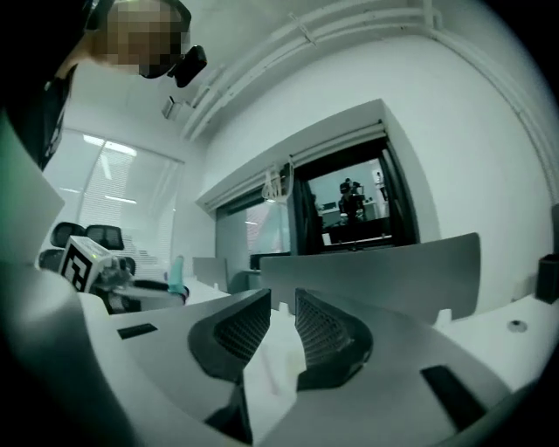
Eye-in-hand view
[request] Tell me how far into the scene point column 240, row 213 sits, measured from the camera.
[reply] 208.3 cm
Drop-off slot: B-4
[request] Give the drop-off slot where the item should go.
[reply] Slot B-4
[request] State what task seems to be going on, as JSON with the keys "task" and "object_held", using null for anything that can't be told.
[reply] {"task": null, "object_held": null}
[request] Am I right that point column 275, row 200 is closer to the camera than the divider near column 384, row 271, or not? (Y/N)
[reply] N
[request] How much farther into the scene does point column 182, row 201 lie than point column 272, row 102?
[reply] 50.8 cm
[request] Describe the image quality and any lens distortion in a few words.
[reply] Wide fisheye distortion, dark corners, slightly soft, greenish tint
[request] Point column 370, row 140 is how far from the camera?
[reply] 68.0 cm
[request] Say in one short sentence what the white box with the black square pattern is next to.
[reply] The patterned white box is next to dark office chairs in the view.
